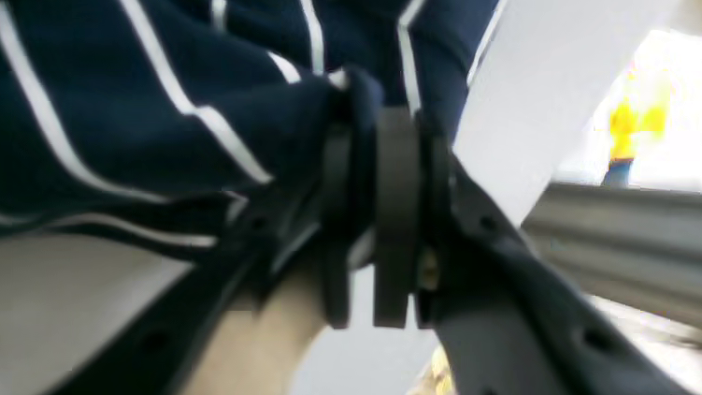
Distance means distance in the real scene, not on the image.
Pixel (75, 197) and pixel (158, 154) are 0.02 metres apart.
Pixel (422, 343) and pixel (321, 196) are 0.14 metres apart.
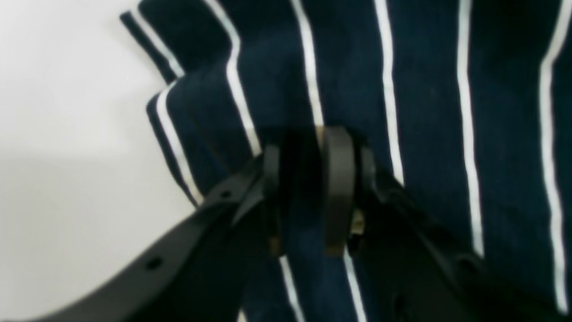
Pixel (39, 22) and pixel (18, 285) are 0.13 metres apart.
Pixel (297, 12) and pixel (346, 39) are 0.02 metres apart.
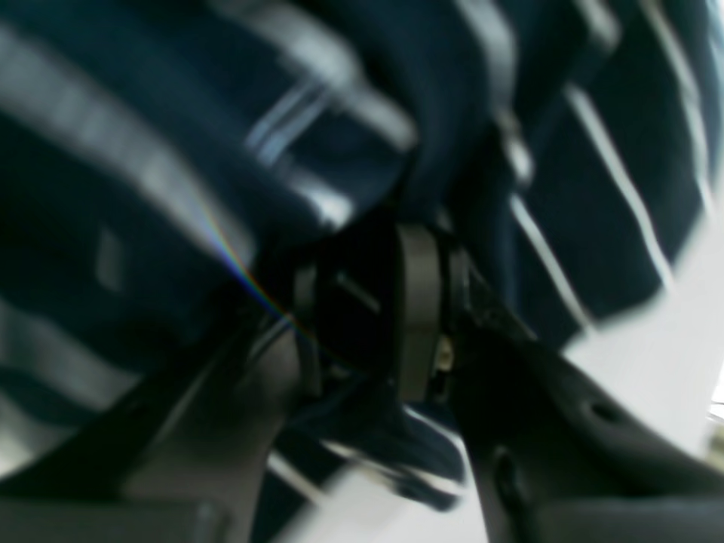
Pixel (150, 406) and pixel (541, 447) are 0.06 metres apart.
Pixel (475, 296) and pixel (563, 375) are 0.03 metres apart.
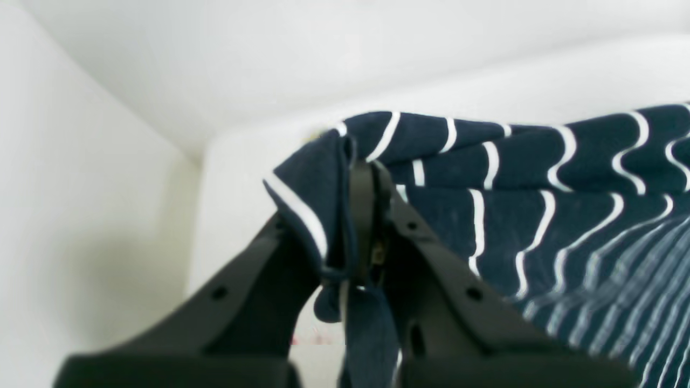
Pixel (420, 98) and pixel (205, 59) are 0.37 metres apart.
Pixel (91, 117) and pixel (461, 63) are 0.64 metres apart.
